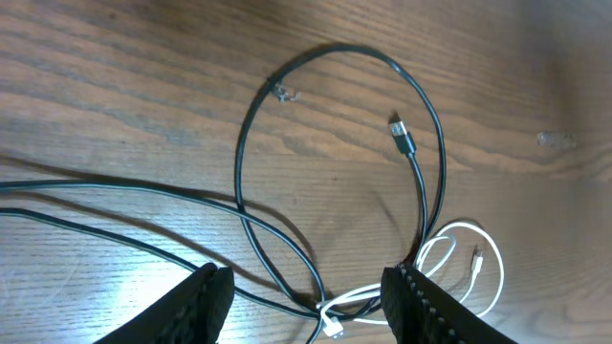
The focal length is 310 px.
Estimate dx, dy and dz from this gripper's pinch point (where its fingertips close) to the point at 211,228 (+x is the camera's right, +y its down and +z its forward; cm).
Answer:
(-6.7, 0.6, 12.4)

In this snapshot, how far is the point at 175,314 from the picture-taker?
65 millimetres

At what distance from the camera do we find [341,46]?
237 millimetres

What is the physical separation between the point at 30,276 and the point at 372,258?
0.802 feet

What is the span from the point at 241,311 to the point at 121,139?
0.490 ft

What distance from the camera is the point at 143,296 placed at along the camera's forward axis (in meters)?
0.207

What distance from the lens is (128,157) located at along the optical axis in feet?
0.626

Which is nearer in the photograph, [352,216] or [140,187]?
[140,187]

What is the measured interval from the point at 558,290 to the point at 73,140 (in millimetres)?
577

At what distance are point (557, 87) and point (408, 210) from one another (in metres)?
0.247

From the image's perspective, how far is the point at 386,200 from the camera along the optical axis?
0.914 feet

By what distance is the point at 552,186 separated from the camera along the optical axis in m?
0.384

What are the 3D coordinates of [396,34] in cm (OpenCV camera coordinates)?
(7.3, -11.4, 25.7)

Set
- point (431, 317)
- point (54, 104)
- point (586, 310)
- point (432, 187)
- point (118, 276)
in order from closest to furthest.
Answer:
point (431, 317)
point (54, 104)
point (118, 276)
point (432, 187)
point (586, 310)

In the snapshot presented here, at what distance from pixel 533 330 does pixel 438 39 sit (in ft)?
1.343

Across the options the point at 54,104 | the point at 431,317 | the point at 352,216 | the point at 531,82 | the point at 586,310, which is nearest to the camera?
the point at 431,317

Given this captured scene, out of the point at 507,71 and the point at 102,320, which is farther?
the point at 507,71

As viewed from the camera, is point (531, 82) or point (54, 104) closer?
point (54, 104)

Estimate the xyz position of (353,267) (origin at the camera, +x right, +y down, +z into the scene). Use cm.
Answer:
(4.0, 8.4, 27.5)

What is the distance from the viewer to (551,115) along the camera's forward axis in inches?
14.19

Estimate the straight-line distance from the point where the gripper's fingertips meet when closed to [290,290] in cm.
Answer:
16.6

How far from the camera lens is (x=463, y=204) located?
32.1cm

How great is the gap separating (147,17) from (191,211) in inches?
4.86

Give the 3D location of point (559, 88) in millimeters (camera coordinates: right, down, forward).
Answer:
(295, -98, 360)

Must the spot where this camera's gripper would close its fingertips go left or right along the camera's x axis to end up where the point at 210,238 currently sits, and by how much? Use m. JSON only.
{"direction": "left", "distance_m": 0.068}

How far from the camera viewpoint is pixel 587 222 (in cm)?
43.2

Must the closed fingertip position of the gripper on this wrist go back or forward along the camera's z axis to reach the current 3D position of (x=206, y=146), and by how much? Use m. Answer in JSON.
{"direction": "forward", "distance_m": 0.113}
